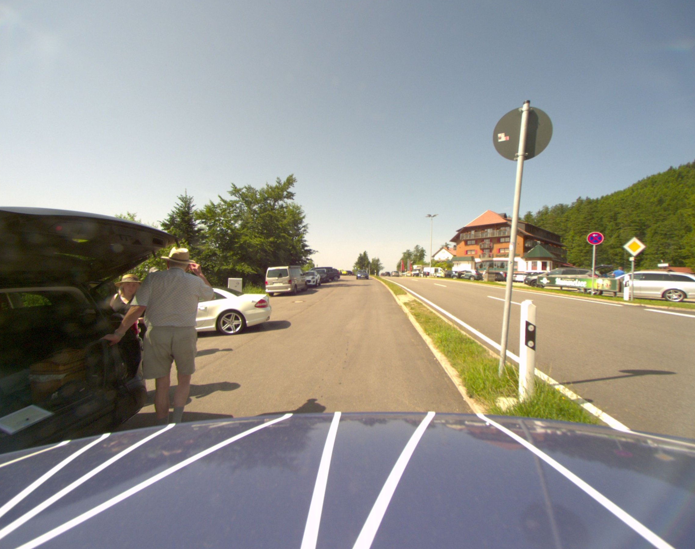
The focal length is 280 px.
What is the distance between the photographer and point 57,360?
2.31 meters

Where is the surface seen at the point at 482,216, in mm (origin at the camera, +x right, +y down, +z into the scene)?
(38419, -16700, 80902)

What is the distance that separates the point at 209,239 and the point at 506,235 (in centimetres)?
7738

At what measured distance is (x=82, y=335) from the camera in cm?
229

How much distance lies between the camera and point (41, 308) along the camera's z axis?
211cm

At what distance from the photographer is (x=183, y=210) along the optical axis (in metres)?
21.2

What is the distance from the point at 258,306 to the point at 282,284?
34.8 feet

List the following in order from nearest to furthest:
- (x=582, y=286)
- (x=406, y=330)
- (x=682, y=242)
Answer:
(x=406, y=330) → (x=582, y=286) → (x=682, y=242)

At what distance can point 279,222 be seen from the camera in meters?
22.9

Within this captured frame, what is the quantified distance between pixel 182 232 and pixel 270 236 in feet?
21.9

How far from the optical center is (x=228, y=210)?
72.6 feet

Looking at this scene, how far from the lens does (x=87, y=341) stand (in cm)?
234

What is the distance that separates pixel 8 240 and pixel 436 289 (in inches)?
811

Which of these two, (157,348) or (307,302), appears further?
(307,302)

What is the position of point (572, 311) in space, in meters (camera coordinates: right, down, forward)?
(8.02, 1.32, 10.22)

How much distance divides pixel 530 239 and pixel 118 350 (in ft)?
282

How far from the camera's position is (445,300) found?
551 inches

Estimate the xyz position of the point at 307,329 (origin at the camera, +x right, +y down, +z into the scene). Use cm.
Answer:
(-121, 163, 814)

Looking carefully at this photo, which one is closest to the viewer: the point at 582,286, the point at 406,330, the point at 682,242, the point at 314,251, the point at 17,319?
the point at 17,319

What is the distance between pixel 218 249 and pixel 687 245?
7058 cm

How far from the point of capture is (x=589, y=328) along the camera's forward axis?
7535 mm

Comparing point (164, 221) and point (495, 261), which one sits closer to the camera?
point (164, 221)

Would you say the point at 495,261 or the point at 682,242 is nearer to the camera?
the point at 682,242
